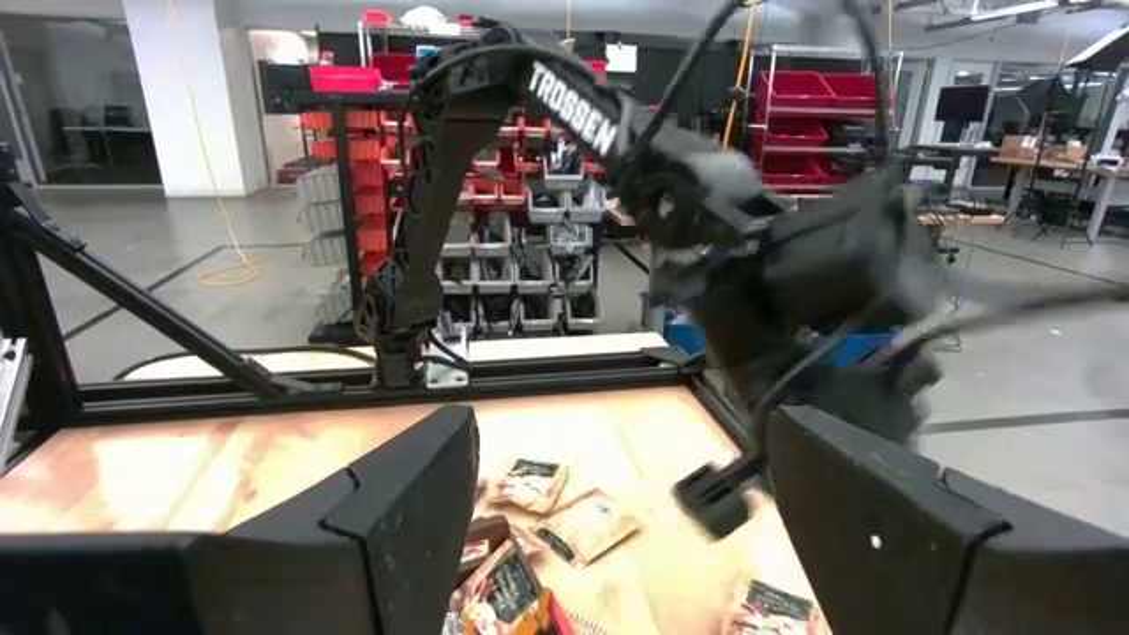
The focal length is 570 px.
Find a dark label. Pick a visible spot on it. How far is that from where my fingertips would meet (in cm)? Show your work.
Where the fingertips would meet: pixel (624, 417), depth ≈ 10.9 cm
Dark label: pixel (512, 597), depth ≈ 35.7 cm
Forward = object depth - fingertip depth = 35.7 - 10.9 = 24.8 cm
Right of the fingertips ≈ -4.6 cm
Down from the fingertips ≈ 15.5 cm
Straight-line distance = √(forward² + right² + down²) = √(24.8² + (-4.6)² + 15.5²) = 29.6 cm
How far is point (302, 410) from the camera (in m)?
0.654
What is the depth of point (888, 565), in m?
0.071
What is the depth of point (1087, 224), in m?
4.851
